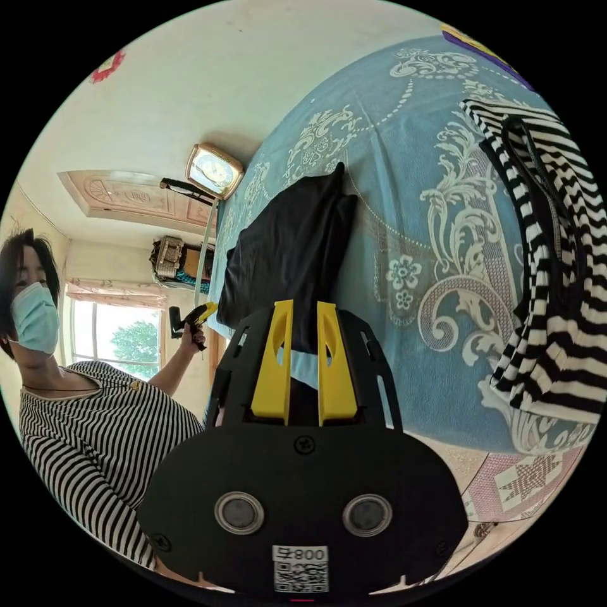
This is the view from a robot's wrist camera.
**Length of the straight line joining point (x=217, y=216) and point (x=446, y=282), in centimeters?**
155.2 centimeters or so.

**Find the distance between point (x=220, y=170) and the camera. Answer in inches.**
About 35.7 inches.

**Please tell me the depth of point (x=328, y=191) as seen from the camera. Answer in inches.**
10.6 inches, roughly.

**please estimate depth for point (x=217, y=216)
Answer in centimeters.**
The camera is 122.6 centimeters from point (x=217, y=216).

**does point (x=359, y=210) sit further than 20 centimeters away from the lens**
yes

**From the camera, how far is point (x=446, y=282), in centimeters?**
Estimated at 14.9 centimeters.

